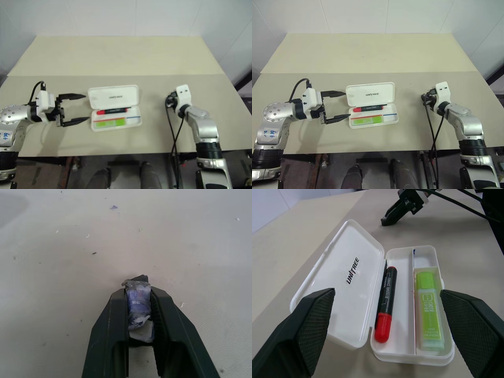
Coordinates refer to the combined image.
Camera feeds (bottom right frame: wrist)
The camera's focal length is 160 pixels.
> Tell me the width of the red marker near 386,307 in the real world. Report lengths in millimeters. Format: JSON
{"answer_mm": 21}
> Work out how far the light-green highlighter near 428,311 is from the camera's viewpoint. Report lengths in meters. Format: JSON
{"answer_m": 0.198}
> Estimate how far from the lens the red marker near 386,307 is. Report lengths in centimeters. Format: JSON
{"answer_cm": 20.5}
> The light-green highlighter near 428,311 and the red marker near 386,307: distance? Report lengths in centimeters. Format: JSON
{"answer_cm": 5.5}
